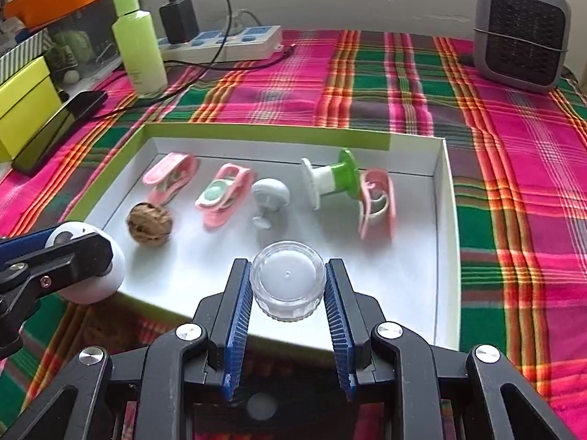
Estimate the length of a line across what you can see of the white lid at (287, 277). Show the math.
True span ≈ 3.0 cm
Endpoints: (280, 321), (294, 241)
Span in the image = √((294 - 280)² + (321 - 241)²) = 81 px
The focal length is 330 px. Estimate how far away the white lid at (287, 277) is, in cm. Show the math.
Distance = focal length × true span / span in the image = 330 × 3.0 / 81 = 12.2 cm
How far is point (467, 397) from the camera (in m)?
0.059
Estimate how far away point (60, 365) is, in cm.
15.1
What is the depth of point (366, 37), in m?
0.441
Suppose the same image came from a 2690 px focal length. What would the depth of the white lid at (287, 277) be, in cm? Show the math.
Distance = focal length × true span / span in the image = 2690 × 3.0 / 81 = 99.6 cm
